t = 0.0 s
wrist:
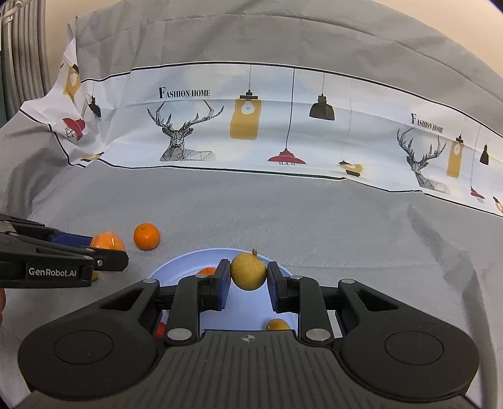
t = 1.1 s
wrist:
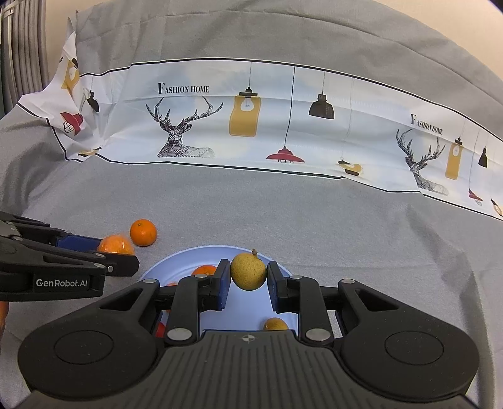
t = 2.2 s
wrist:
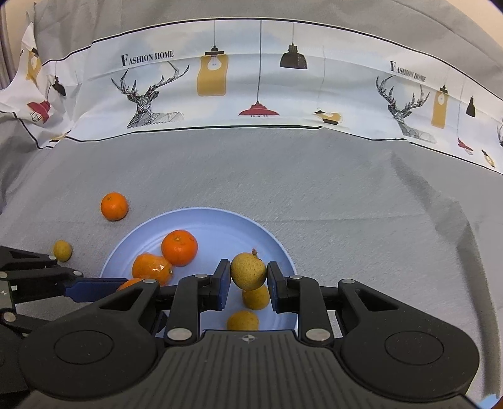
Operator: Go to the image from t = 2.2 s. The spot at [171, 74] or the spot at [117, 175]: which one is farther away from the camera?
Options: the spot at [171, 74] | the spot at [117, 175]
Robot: the spot at [171, 74]
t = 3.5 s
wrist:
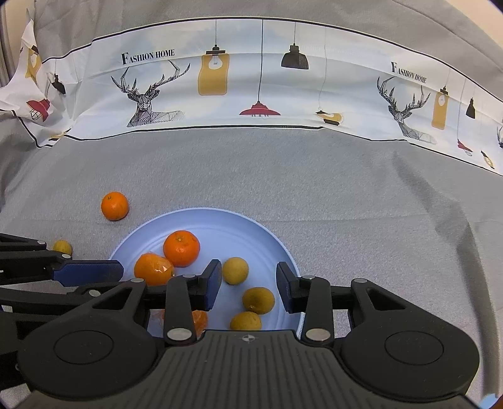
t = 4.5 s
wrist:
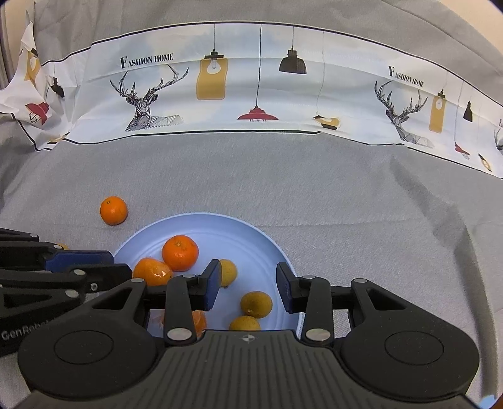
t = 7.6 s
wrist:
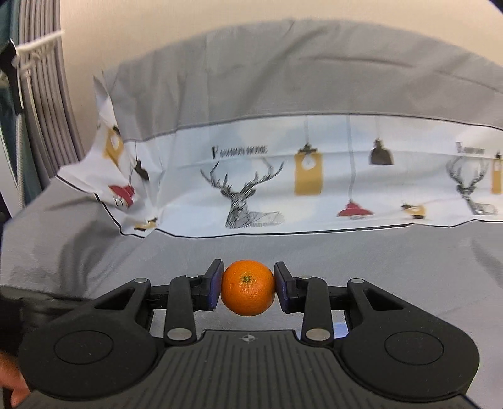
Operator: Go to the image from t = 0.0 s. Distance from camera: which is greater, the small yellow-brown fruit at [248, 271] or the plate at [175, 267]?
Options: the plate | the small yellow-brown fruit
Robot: the plate
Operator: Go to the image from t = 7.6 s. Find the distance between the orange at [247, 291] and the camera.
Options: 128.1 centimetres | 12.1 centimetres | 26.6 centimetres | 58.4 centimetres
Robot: 12.1 centimetres
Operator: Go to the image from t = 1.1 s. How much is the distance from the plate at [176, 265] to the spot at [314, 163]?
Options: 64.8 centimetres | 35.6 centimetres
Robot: 35.6 centimetres
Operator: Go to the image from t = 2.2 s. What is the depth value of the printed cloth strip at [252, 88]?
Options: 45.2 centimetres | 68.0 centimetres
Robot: 45.2 centimetres
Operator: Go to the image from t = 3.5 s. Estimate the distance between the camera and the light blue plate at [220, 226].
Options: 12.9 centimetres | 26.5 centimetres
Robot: 26.5 centimetres
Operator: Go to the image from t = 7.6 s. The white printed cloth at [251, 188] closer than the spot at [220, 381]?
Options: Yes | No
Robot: No
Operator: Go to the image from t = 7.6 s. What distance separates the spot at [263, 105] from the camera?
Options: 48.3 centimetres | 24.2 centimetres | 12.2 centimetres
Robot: 48.3 centimetres
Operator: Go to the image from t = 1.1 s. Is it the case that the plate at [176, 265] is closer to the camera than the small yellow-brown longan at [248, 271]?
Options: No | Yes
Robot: No
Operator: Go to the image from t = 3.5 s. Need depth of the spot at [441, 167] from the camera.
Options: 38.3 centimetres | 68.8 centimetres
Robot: 38.3 centimetres
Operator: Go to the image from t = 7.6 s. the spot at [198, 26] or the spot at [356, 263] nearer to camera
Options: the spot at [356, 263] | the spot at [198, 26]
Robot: the spot at [356, 263]
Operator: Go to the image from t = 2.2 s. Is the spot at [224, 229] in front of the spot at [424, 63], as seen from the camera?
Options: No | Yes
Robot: Yes
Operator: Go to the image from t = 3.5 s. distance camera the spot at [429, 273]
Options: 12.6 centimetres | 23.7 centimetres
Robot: 23.7 centimetres
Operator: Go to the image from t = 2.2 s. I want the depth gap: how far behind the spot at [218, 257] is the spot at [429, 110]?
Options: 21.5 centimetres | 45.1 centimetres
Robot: 21.5 centimetres
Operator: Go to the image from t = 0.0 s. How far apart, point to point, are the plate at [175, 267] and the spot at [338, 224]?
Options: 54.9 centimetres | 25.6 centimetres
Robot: 25.6 centimetres
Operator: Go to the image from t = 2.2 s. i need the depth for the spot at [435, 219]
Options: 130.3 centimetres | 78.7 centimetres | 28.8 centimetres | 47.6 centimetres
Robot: 28.8 centimetres
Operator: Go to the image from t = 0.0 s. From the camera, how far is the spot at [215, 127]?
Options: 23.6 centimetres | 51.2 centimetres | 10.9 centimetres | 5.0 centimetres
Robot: 51.2 centimetres
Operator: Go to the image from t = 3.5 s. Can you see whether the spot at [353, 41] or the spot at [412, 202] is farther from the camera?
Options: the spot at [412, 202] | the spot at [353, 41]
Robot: the spot at [353, 41]
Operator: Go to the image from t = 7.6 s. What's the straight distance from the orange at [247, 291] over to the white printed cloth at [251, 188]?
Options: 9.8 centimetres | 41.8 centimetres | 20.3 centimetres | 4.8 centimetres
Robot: 41.8 centimetres
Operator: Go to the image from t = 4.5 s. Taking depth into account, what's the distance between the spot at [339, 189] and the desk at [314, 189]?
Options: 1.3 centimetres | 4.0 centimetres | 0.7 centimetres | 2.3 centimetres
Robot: 4.0 centimetres
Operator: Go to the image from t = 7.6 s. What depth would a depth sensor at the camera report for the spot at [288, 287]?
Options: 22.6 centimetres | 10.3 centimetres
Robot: 10.3 centimetres
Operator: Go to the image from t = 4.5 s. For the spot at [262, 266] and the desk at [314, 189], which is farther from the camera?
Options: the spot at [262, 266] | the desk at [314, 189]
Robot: the desk at [314, 189]
